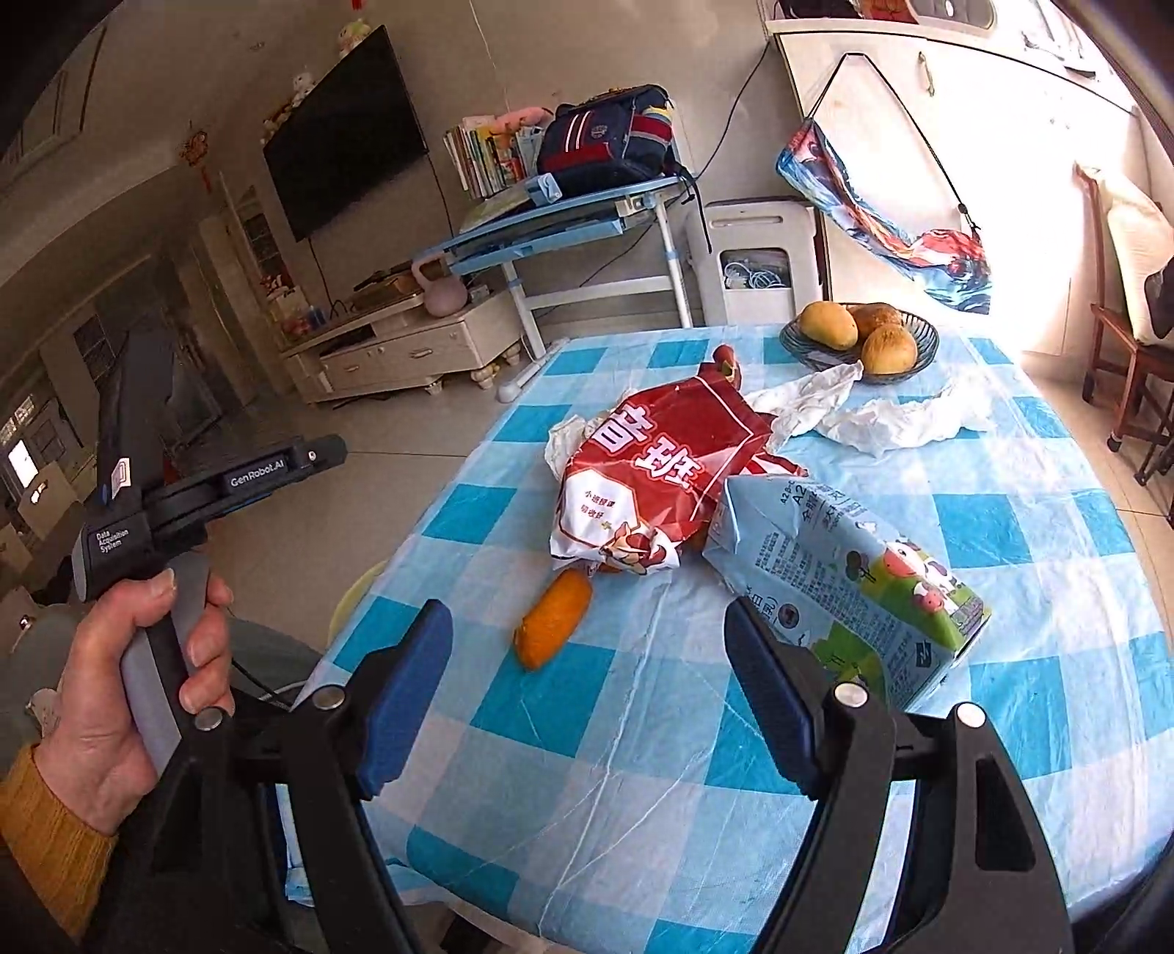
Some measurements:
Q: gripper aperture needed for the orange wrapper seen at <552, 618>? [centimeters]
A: roughly 2.2 centimeters
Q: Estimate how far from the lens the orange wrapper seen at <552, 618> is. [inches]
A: roughly 8.0 inches
